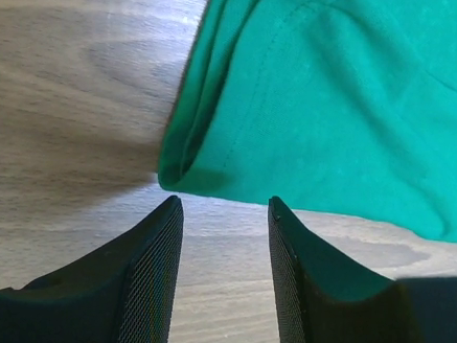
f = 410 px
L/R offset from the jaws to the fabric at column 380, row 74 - right by 6.9 cm
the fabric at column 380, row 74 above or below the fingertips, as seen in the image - above
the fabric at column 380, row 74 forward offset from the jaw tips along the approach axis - 6.2 cm
